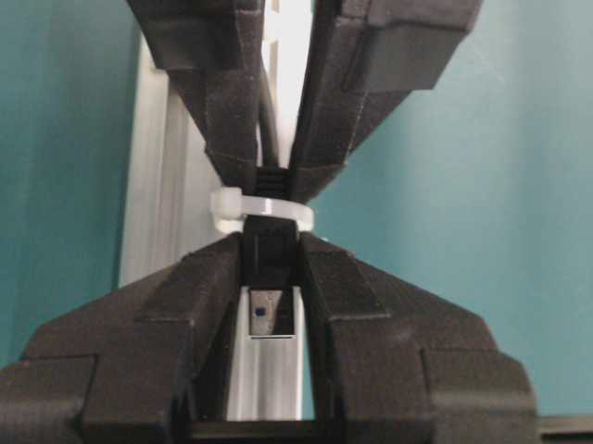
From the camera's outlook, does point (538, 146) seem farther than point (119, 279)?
Yes

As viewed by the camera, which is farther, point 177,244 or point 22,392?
point 177,244

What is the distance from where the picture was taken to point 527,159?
0.229 m

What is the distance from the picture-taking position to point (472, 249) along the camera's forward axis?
0.720 feet

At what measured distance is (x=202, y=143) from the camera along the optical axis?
0.202 metres

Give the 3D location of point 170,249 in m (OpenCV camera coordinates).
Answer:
(-0.037, 0.010, 0.192)

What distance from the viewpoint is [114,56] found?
0.232 meters

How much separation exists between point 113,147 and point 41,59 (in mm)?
48

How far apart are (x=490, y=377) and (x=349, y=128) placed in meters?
0.062

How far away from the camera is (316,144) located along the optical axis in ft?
0.406

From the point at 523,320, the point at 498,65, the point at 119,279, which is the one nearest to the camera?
the point at 119,279

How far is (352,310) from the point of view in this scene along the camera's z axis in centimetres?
9.2

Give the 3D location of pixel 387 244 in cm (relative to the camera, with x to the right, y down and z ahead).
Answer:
(3.8, 0.9, 21.9)

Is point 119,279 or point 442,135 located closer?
point 119,279

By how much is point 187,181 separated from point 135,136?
0.024 metres

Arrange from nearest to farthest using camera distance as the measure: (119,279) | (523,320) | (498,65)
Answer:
(119,279), (523,320), (498,65)

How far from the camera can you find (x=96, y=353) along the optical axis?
0.080m

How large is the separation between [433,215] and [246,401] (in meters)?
0.097

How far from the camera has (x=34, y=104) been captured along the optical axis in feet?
0.743

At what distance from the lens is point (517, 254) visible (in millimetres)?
220

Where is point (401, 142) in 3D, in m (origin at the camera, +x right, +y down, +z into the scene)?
(0.045, -0.030, 0.228)

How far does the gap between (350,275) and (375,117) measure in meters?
0.032

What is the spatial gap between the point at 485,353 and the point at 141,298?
5.5 centimetres
